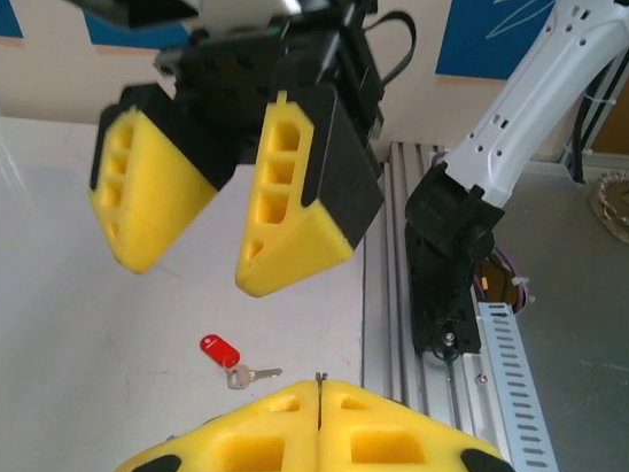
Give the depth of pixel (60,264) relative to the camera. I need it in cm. 53.9 centimeters
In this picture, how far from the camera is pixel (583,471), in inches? 15.5 inches
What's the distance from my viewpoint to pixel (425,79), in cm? 69.9 centimeters
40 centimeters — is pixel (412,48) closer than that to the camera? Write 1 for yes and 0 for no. 0
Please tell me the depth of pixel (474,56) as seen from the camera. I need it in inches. 26.3 inches
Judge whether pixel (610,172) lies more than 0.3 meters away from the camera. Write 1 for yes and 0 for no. 1
